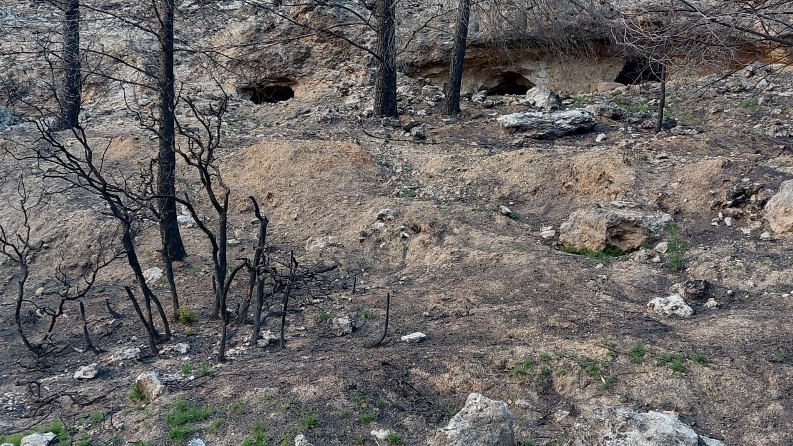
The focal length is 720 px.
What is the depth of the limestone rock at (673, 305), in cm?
630.5
